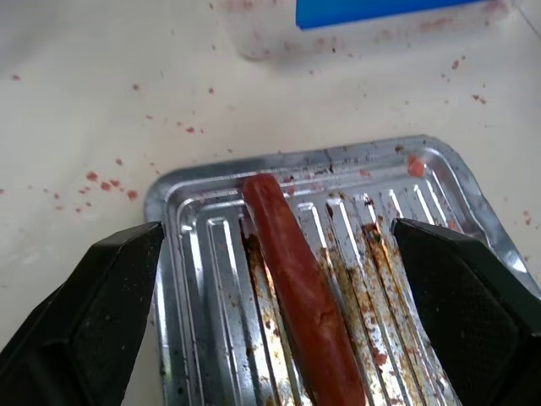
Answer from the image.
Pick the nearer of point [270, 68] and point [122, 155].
point [122, 155]

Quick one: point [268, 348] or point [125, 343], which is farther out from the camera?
point [268, 348]

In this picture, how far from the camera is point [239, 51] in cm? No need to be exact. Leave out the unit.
18

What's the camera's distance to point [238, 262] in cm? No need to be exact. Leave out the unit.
13

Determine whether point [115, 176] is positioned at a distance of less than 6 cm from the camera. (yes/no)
No

